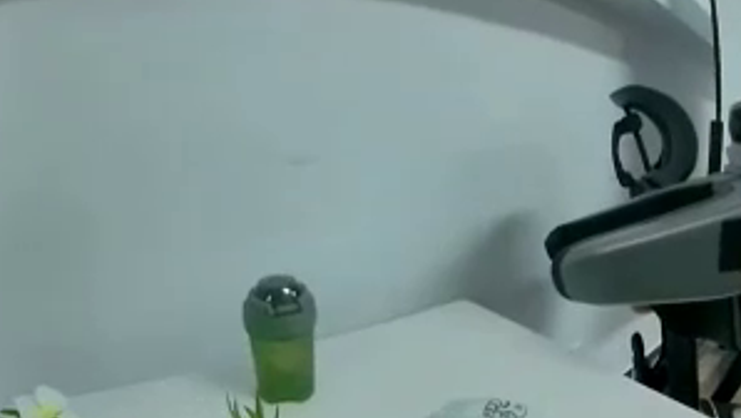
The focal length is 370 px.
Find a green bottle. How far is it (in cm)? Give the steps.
Pixel: (279, 307)
Edge pixels: (249, 339), (312, 339)
Size in pixels = 312 − 249 = 63 px
Physical size ≈ 7.1 cm
Depth = focal length × physical size / size in pixels = 370 × 7.1 / 63 = 41.7 cm
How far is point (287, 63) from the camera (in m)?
0.574
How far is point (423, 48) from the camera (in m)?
0.658
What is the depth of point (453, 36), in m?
0.676
